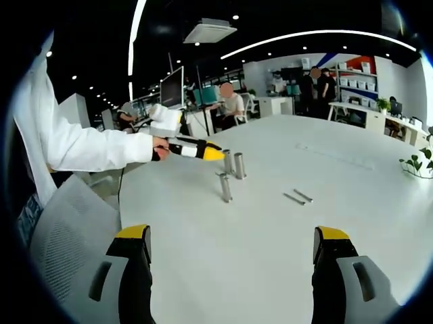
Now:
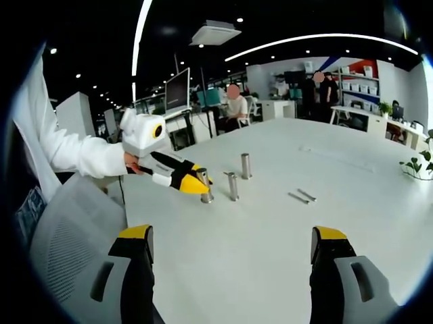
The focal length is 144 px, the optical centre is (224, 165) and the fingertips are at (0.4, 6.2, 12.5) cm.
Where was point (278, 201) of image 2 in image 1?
[273, 202]
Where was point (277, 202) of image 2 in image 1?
[272, 203]
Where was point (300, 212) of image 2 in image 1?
[296, 214]
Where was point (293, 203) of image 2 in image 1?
[288, 204]
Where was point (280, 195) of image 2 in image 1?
[275, 196]
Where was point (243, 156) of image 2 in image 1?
[236, 156]
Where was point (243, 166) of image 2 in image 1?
[237, 166]
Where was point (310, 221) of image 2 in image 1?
[307, 222]
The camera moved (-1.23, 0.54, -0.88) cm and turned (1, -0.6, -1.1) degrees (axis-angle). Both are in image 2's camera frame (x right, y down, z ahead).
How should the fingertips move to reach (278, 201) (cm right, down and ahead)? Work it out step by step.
Same point in image 1: (273, 202)
Lens distortion: small
Without the rotation = (273, 202) rotated by (-1, 0.6, 1.1) degrees = (274, 206)
Shift in y = 206 - 201 = 5 px, too small to triangulate
Estimated depth: about 26.8 cm
Right of the camera: about 10.8 cm
Down from the camera: about 7.3 cm
From the fingertips = (right, down, depth) - fingertips = (10.8, 7.3, 26.8) - (0.4, 6.2, 12.5) = (10.4, 1.1, 14.3) cm
Would the fingertips close on that exact spot? no
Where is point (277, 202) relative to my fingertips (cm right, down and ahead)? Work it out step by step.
Same point in image 1: (272, 203)
Lens distortion: small
Without the rotation = (272, 203) rotated by (-1, 0.6, 1.1) degrees = (273, 207)
Shift in y = 207 - 202 = 5 px, too small to triangulate
Estimated depth: about 26.7 cm
Right of the camera: about 10.6 cm
Down from the camera: about 7.4 cm
From the fingertips = (right, down, depth) - fingertips = (10.6, 7.4, 26.7) - (0.4, 6.2, 12.5) = (10.2, 1.2, 14.2) cm
Would the fingertips close on that exact spot? no
